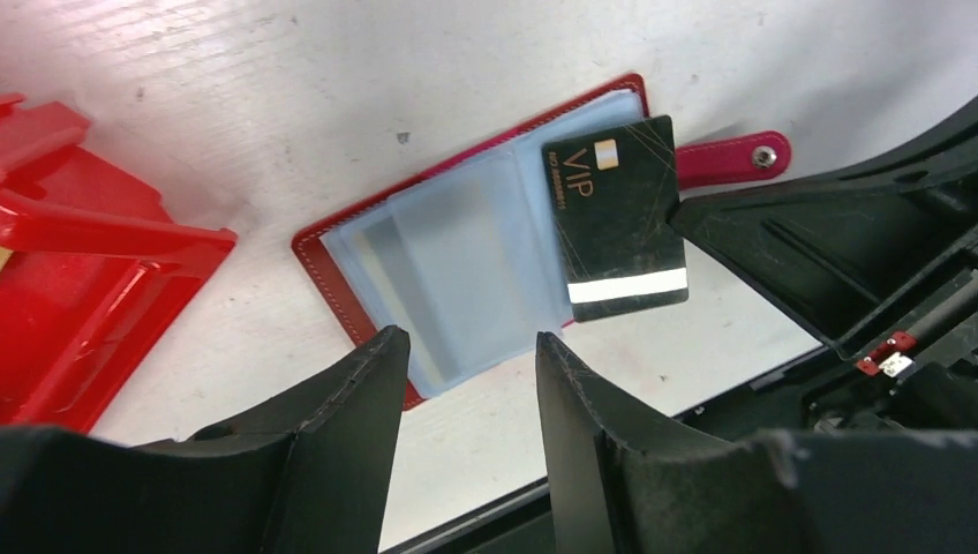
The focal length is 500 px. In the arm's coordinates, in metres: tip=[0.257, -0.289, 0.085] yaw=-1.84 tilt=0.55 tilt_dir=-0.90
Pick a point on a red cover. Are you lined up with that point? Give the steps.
Red cover: pixel (711, 152)
Spot straight below the gripper: (422, 259)
Offset right in the image ≈ 0.133 m
Offset up in the image ≈ 0.036 m
Image right, in the arm's axes = (cos(yaw), sin(yaw)) = (cos(-1.84), sin(-1.84)) = (-0.266, -0.964)
Image up, in the arm's axes = (-sin(yaw), cos(yaw)) = (0.964, -0.266)
Move = offset right · image right + offset up · image up = 0.133 · (-0.266, -0.964) + 0.036 · (0.964, -0.266) = (-0.001, -0.138) m
Target = tip + move = (0.257, -0.289) + (-0.001, -0.138) = (0.256, -0.427) m
Distance to move = √((-0.001)² + (-0.138)²) = 0.138 m
Lined up (within 0.02 m)? 0.138 ≥ 0.02, so no
